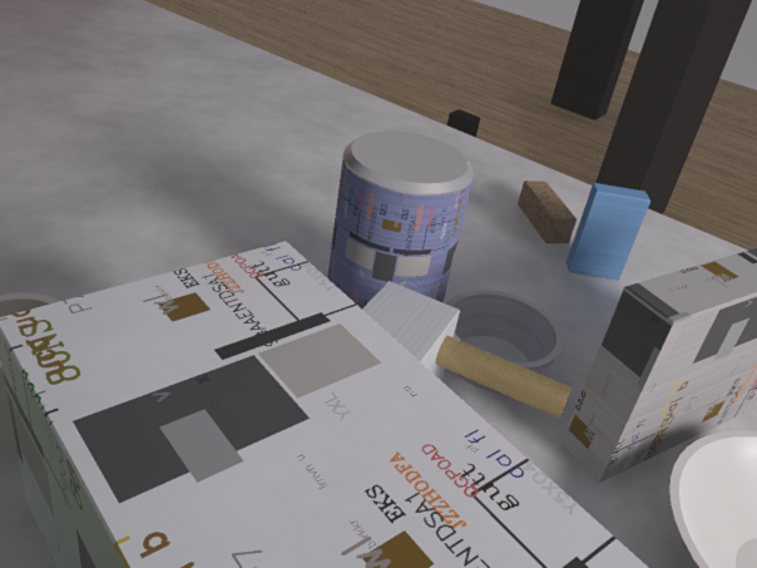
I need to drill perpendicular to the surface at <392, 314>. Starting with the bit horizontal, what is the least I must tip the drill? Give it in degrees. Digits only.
90
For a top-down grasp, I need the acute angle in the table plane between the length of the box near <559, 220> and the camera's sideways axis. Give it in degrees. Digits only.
78
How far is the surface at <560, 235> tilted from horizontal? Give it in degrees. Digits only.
90
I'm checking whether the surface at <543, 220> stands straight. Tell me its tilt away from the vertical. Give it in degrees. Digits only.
0
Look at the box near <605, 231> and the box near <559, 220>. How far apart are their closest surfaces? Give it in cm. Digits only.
2.7
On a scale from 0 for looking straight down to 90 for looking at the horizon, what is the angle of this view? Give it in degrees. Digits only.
56
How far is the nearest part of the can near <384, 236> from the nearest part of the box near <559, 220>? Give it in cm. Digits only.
13.7
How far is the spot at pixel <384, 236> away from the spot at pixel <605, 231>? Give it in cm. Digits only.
20.3
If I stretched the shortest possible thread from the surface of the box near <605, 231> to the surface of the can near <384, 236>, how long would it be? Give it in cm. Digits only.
12.3
